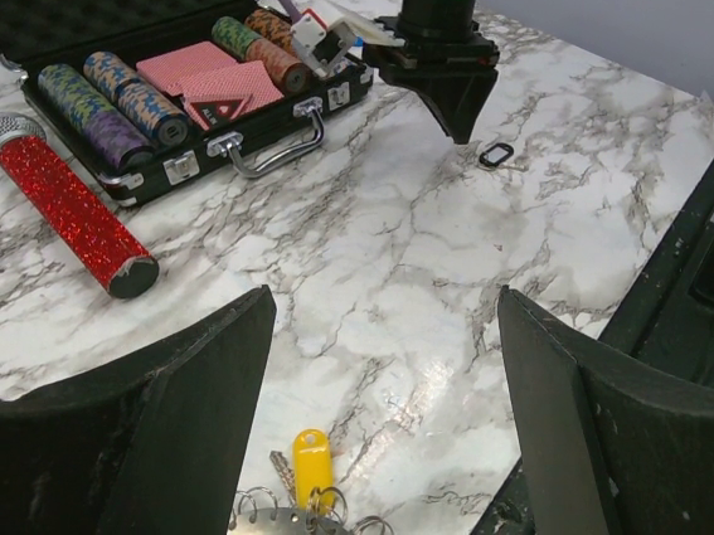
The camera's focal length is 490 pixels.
How far forward of the tool tip is the yellow tag, along the tool axis in m?
Answer: 0.013
How far do the fingertips need to slide left or right to match up with the yellow tag in m? Positive means left.
Answer: 0.051
